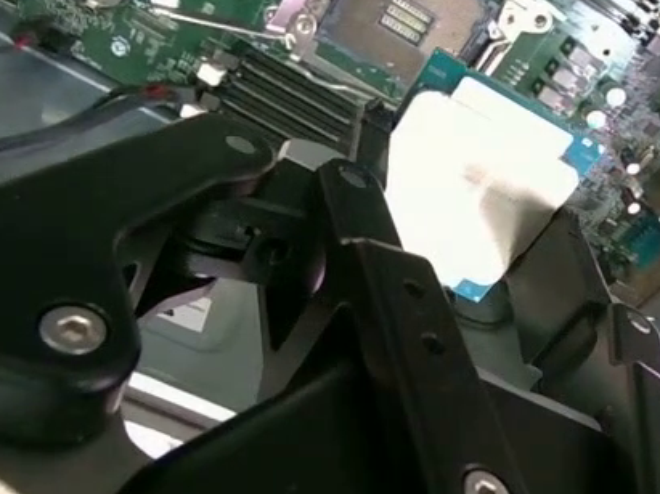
### From where this photo was taken, how far away is the cpu at pixel column 480, row 167?
0.140 meters

### the point at column 334, row 382 or the point at column 366, row 210 nearer to camera
the point at column 334, row 382

### The cpu at pixel column 480, row 167 is how far from the point at column 582, row 465?
0.075 meters

### So which is further, the point at column 93, row 34 or the point at column 582, row 465?
the point at column 93, row 34

